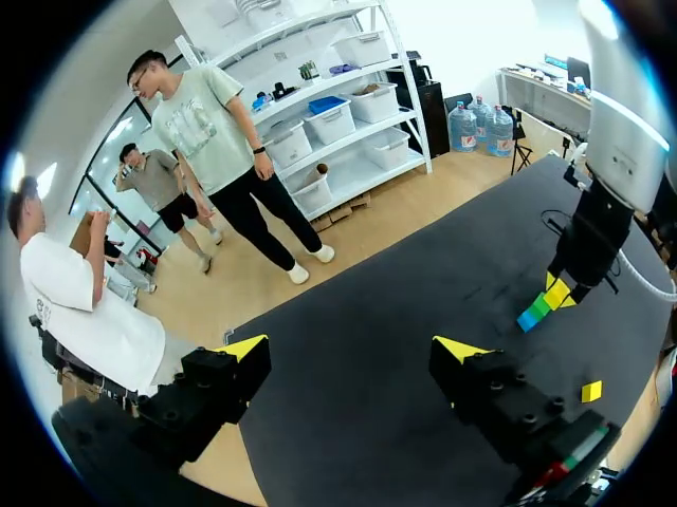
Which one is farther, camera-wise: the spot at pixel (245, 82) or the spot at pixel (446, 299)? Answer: The spot at pixel (245, 82).
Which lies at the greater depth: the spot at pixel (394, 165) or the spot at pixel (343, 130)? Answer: The spot at pixel (394, 165).
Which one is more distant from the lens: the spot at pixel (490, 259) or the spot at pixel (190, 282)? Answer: The spot at pixel (190, 282).
